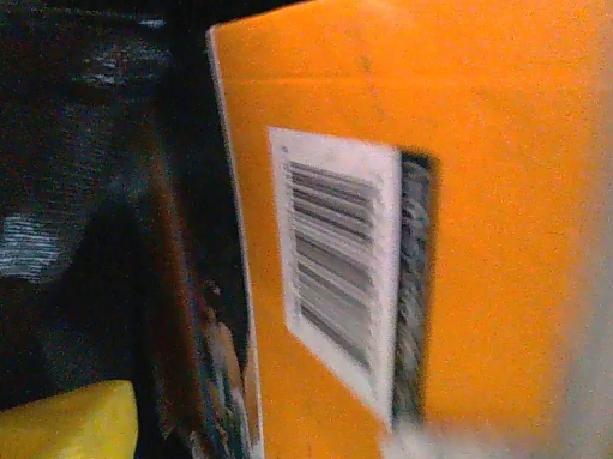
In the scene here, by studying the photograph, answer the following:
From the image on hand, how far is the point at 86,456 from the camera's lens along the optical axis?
0.239 feet

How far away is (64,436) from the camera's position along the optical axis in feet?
0.220

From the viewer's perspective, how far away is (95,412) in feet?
0.249

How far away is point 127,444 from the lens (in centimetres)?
9.1

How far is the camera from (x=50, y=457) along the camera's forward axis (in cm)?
6.3

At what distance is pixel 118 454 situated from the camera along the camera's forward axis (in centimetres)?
8.6

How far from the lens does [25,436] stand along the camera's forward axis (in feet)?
0.223

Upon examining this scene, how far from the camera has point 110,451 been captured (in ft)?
0.270
